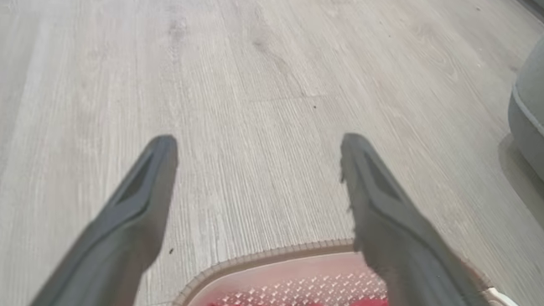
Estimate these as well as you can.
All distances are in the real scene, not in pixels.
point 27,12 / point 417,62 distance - 83 centimetres
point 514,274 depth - 59 centimetres
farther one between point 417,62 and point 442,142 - point 417,62
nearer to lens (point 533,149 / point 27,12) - point 533,149
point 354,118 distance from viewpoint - 74 centimetres
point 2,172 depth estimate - 58 centimetres
